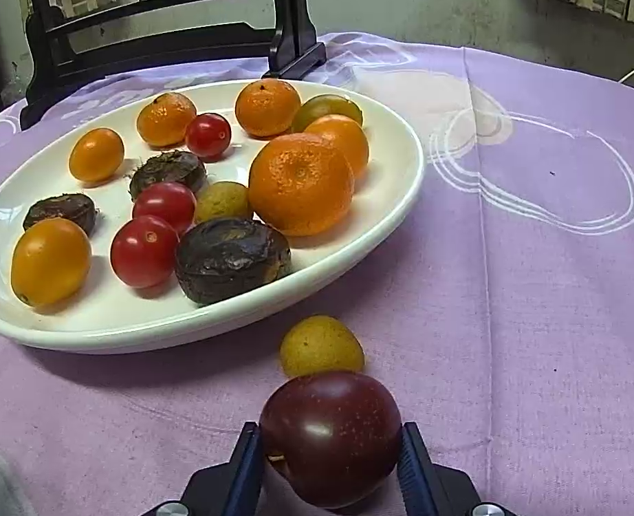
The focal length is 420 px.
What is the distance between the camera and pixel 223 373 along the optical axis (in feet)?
0.486

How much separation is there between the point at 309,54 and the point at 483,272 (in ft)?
1.081

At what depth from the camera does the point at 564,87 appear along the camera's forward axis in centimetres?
35.6

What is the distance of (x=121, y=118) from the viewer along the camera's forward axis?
0.957ft

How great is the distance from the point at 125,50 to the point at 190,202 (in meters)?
0.371

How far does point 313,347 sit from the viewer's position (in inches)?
5.15

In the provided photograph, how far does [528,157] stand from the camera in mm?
247

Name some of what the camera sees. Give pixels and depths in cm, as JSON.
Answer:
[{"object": "plate", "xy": [191, 332], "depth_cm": 12.7}]

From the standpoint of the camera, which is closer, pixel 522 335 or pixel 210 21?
pixel 522 335

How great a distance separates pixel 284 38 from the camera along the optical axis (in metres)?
0.357

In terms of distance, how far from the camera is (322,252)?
0.182 meters

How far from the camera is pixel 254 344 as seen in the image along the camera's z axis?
15.7 cm

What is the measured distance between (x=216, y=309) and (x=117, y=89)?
428 millimetres

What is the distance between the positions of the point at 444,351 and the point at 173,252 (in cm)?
11.2

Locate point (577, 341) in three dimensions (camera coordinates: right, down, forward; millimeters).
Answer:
(103, 29, 142)

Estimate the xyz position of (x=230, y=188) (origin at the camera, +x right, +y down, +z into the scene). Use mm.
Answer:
(-39, -32, 187)

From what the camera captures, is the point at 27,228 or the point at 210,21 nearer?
the point at 27,228

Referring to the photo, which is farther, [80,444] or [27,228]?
[27,228]
